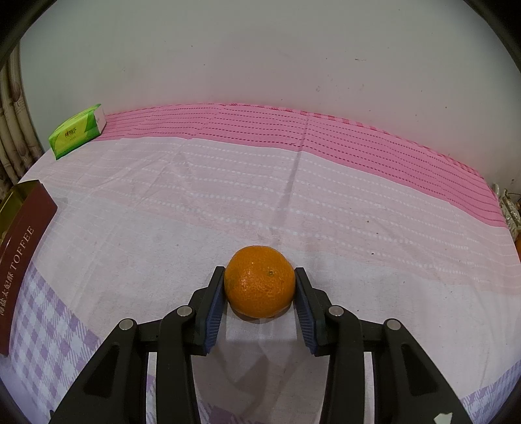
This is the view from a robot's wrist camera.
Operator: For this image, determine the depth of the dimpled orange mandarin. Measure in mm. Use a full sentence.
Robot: From the lens, the dimpled orange mandarin is about 95 mm away.
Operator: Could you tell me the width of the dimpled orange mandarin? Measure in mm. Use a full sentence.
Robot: Side to side, the width of the dimpled orange mandarin is about 37 mm.
